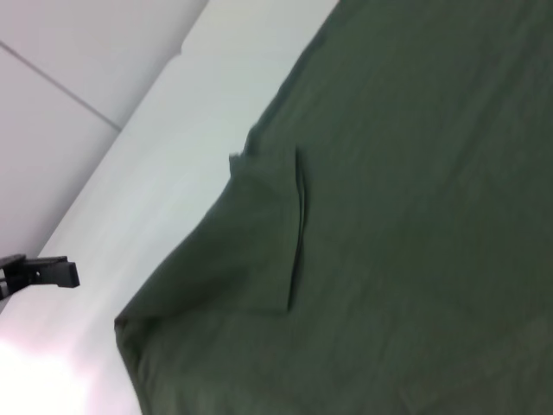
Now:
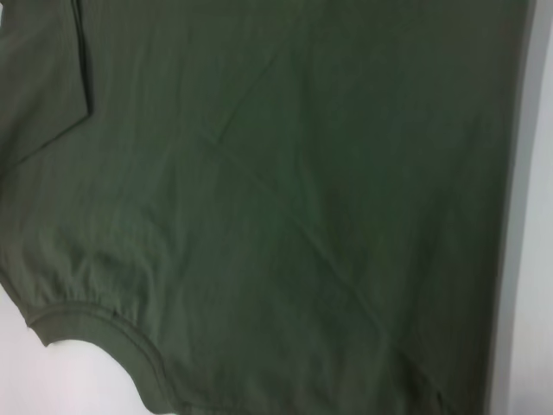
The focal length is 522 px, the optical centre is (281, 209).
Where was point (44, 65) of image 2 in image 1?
[258, 247]
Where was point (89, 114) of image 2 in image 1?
[288, 309]
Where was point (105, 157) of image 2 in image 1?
[292, 362]
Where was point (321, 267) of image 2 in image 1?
out of view
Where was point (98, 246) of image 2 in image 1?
out of view
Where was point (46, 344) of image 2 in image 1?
out of view
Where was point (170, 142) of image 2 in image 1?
[366, 389]
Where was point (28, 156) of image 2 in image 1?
[212, 312]
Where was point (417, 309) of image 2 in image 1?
out of view
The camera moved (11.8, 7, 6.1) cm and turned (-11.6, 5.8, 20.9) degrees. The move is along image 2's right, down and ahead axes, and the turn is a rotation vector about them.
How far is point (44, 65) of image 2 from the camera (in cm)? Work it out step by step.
In image 1: (258, 247)
Lens distortion: small
Without the rotation = (258, 247) rotated by (11.6, -5.8, -20.9) degrees = (201, 159)
Disparity in x = 201 - 44 = 157 px
Pixels from centre = 201 - 281 = -80 px
Depth = (focal length * move right - pixels from centre * move ahead) / disparity = (522 * 11.8 - (-80) * 6.1) / 157 = (6159.6 - (-488)) / 157 = 6647.6 / 157 = 42.3 cm
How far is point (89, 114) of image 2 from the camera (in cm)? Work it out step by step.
In image 1: (288, 309)
Lens distortion: small
Without the rotation = (288, 309) rotated by (11.6, -5.8, -20.9) degrees = (252, 205)
Disparity in x = 252 - 89 = 163 px
Pixels from centre = 252 - 281 = -29 px
Depth = (focal length * move right - pixels from centre * move ahead) / disparity = (522 * 11.8 - (-29) * 6.1) / 163 = (6159.6 - (-176.9)) / 163 = 6336.5 / 163 = 38.9 cm
